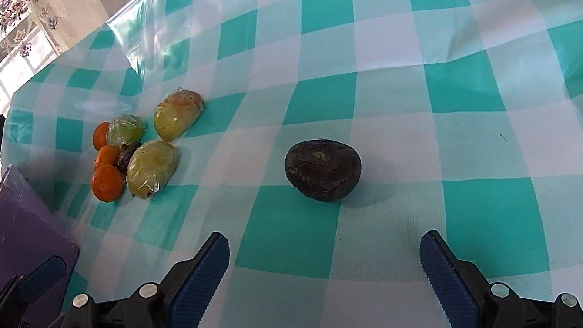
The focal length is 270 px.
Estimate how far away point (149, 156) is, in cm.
20.3
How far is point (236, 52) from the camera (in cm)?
28.2
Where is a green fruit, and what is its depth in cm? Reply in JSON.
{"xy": [153, 163], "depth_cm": 20.2}
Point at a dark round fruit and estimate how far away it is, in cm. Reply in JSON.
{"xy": [324, 169], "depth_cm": 14.0}
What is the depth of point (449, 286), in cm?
8.1
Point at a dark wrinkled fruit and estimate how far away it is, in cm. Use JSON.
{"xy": [126, 152], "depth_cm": 23.5}
